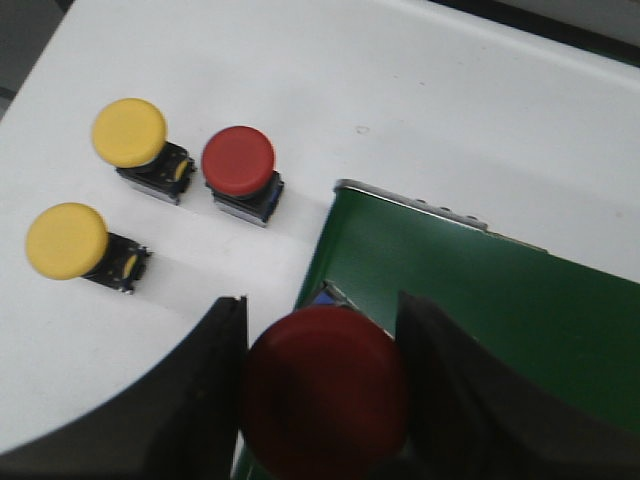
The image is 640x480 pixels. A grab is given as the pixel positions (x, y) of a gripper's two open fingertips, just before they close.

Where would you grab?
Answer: [[192, 195], [294, 161]]

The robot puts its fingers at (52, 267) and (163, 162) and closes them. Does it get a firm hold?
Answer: No

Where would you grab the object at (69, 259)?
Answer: [[58, 303], [120, 203]]

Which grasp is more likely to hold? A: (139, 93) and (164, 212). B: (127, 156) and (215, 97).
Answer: A

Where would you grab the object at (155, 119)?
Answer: [[99, 184], [189, 122]]

